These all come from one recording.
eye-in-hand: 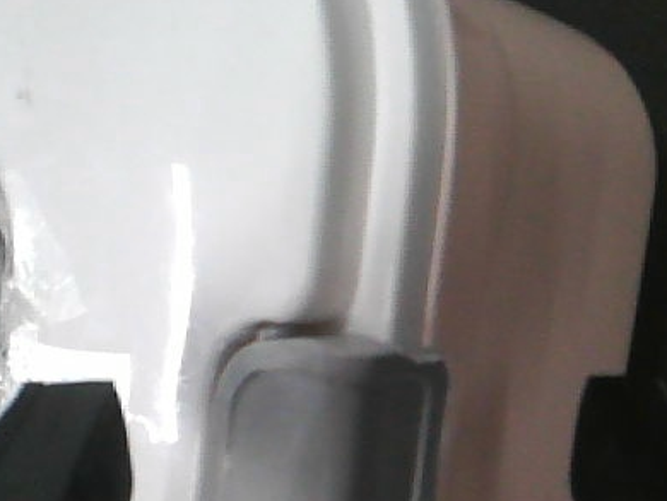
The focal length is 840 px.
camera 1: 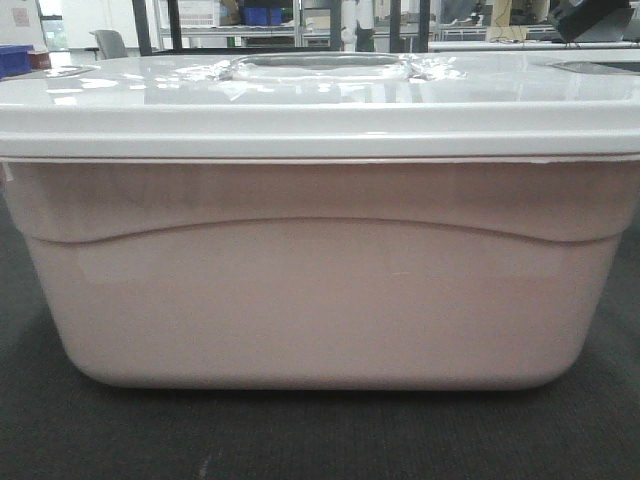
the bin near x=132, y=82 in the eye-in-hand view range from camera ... 15.0 centimetres
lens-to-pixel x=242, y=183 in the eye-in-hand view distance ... 13.0 centimetres
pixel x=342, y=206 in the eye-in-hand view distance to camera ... 11.9 centimetres
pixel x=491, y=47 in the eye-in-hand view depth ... 16.0 centimetres
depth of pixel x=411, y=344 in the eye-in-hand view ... 12.0 centimetres
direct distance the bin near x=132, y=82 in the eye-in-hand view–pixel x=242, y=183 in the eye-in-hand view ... 3.5 centimetres
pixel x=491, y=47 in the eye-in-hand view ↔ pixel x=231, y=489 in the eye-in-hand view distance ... 9.3 centimetres
